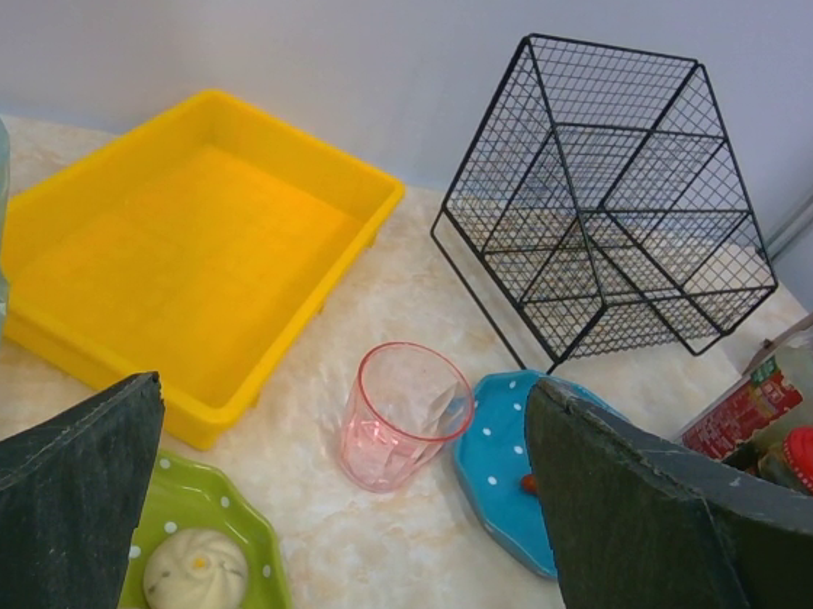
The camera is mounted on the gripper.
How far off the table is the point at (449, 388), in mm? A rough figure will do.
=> 80
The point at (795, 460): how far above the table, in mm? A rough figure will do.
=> 132
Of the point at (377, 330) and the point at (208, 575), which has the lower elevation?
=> point at (377, 330)
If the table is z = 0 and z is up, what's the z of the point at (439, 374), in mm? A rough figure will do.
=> 82
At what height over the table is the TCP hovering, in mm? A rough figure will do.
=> 286
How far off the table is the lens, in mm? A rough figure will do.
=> 400
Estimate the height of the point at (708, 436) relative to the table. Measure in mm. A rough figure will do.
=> 68
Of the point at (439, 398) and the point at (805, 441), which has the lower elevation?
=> point at (439, 398)
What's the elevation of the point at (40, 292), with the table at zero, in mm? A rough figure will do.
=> 0
